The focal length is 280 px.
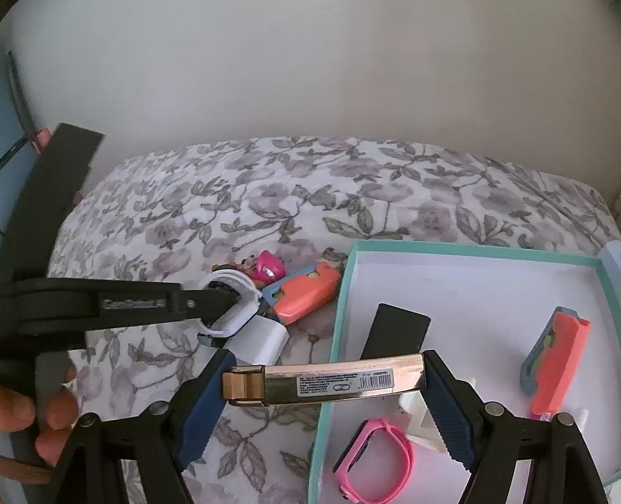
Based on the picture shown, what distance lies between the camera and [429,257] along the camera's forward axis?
0.795 feet

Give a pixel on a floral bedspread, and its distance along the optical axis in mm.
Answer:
(273, 185), 397 mm

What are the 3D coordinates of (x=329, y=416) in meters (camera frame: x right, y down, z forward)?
(0.013, 0.120, 0.175)

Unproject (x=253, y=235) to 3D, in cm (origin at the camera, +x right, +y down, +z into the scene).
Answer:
(-6.9, -2.1, 33.0)

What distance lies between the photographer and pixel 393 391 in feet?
0.30

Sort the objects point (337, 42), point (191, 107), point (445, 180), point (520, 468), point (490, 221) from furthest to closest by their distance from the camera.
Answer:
point (191, 107), point (337, 42), point (445, 180), point (490, 221), point (520, 468)

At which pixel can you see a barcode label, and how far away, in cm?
(327, 385), 9.3 cm

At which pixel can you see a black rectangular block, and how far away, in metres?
(396,331), 0.184 metres

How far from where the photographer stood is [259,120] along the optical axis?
544 millimetres

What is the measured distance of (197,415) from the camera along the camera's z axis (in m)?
0.07

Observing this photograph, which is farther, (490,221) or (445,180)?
(445,180)

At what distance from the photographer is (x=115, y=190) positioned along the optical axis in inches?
22.94

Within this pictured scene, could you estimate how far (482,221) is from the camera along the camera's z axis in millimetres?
267

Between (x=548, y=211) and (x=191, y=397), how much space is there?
429 millimetres

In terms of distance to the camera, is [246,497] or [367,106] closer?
[246,497]

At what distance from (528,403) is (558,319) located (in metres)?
0.08

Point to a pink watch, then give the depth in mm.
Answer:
(374, 465), 144 mm

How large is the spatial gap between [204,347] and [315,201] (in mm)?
211

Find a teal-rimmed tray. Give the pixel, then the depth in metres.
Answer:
(466,248), 0.226 metres

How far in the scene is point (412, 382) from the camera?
0.09 metres

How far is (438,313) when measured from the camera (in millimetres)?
215

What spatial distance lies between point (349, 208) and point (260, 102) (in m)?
0.36
